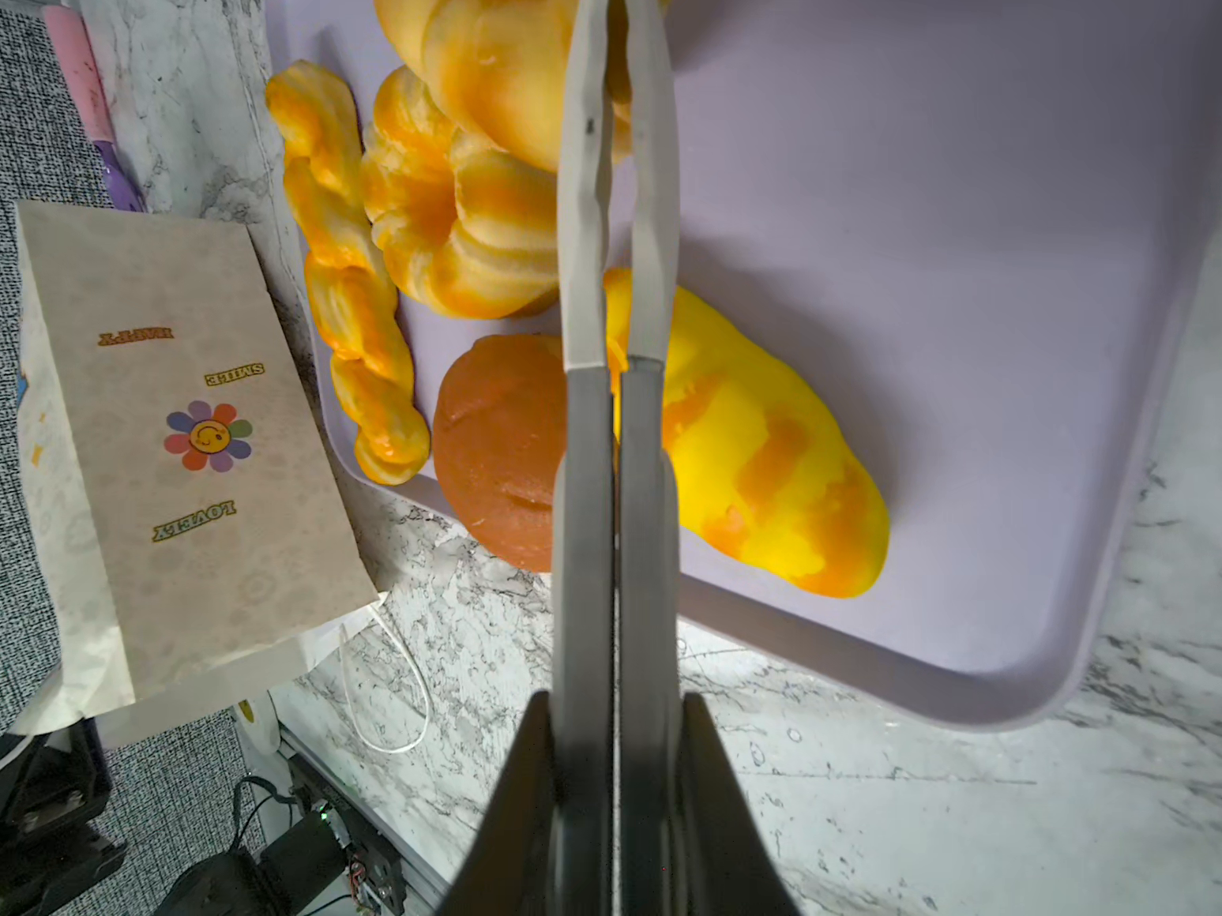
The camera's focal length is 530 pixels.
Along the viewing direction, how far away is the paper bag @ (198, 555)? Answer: roughly 285 mm
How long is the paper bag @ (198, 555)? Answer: roughly 266 mm
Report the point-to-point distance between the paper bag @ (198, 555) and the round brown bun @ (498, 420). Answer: roughly 215 mm
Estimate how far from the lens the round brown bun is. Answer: roughly 195 mm
